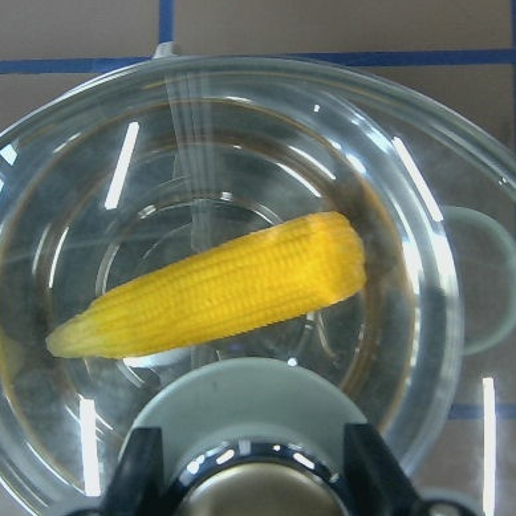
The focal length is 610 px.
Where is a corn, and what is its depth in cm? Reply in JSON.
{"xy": [279, 272], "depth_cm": 26.4}
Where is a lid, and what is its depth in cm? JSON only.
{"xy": [476, 387], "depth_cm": 40.6}
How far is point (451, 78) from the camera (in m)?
0.416
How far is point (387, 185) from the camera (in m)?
0.229
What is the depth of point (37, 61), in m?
0.427
